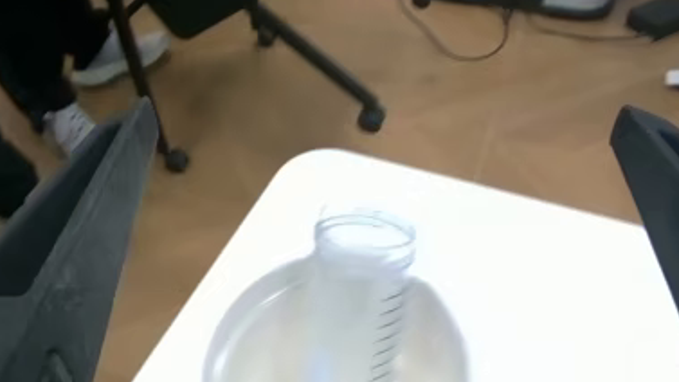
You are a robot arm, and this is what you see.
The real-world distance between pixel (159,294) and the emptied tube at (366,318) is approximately 1015 mm.
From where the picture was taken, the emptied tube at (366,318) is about 179 mm away.
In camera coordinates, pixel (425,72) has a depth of 1549 mm.
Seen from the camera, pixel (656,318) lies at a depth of 266 mm.
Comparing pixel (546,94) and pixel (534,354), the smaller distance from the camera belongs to pixel (534,354).
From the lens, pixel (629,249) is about 292 mm away.
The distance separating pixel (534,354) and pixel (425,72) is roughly 1358 mm.
